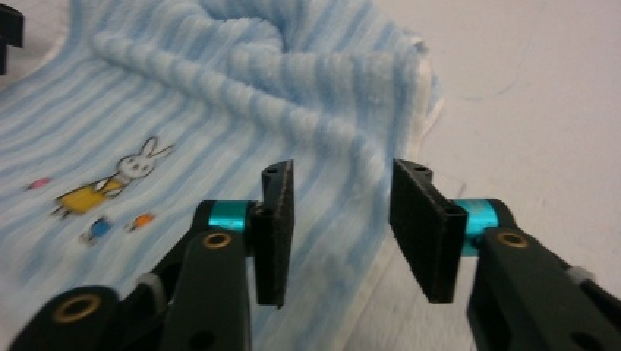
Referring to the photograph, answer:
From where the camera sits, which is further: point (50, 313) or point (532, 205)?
point (532, 205)

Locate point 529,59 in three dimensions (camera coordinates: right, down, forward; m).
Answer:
(0.148, -0.079, 0.211)

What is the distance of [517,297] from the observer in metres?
0.055

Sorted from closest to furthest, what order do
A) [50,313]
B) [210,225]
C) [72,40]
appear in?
[50,313], [210,225], [72,40]

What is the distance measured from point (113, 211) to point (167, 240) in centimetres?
3.4

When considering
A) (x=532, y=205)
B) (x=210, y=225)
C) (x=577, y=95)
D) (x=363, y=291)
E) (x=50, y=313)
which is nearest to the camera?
(x=50, y=313)

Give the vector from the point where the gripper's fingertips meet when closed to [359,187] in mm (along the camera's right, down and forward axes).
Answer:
(14, -3, 33)

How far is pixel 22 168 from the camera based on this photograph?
0.165 m

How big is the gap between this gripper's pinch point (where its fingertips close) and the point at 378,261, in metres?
0.039

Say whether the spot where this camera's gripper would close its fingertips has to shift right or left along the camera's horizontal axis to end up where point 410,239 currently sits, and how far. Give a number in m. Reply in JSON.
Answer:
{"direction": "right", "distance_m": 0.021}

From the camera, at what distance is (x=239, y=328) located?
4.7 centimetres

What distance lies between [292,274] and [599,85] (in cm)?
21.8

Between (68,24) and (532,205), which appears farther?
(68,24)

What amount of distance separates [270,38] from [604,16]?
25.2cm

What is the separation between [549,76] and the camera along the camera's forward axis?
0.200 metres

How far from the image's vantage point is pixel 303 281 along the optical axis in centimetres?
12.8

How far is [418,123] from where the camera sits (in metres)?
0.161

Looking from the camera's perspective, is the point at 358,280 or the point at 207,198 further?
the point at 207,198

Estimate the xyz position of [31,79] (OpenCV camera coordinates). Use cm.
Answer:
(-18.7, -6.5, 21.2)

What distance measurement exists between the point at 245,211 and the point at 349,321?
69 millimetres

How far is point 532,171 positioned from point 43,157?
0.255 meters

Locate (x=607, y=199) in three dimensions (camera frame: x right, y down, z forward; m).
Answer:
(0.138, 0.011, 0.147)

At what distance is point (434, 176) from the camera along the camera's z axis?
157 millimetres

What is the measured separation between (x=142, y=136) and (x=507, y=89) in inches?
8.58

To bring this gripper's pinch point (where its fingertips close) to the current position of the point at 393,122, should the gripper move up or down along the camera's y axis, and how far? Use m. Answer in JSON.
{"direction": "up", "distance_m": 0.036}

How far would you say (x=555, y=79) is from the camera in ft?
0.652

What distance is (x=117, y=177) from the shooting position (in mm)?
161
